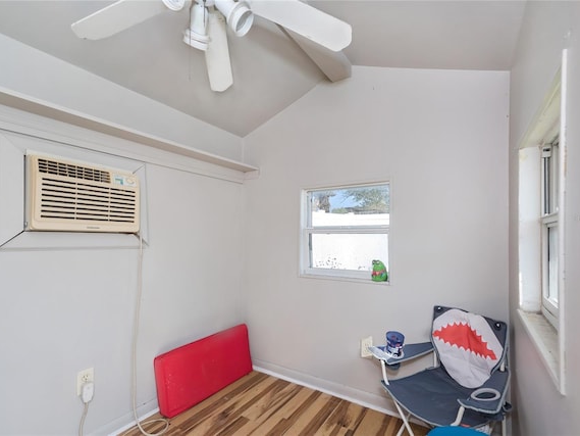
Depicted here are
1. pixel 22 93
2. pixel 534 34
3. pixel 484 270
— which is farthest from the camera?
pixel 484 270

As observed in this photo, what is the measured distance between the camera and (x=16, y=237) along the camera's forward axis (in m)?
1.55

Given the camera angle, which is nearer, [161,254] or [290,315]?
[161,254]

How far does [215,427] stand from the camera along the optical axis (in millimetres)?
2047

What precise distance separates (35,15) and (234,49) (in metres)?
1.06

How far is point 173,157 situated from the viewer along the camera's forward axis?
2351 millimetres

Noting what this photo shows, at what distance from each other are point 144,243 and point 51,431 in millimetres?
1170

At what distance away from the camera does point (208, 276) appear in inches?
106

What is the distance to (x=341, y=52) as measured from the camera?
218cm

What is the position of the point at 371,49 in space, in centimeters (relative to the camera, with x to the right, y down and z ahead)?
(56, -116, 209)

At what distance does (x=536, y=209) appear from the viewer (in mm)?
1565

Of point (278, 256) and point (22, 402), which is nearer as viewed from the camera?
point (22, 402)

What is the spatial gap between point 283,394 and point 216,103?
2462 mm

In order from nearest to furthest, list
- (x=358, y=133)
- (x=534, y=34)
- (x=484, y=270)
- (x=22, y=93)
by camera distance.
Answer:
(x=534, y=34) → (x=22, y=93) → (x=484, y=270) → (x=358, y=133)

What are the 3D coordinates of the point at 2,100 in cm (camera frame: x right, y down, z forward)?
(-142, -58, 145)

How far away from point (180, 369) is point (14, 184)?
1.62 m

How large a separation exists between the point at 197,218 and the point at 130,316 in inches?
35.6

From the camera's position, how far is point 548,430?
3.47 feet

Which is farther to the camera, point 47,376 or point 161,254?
point 161,254

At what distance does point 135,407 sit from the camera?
207cm

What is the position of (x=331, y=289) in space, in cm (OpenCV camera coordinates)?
(35, 60, 252)

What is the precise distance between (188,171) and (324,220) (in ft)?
4.06

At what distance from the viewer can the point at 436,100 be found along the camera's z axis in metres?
2.15
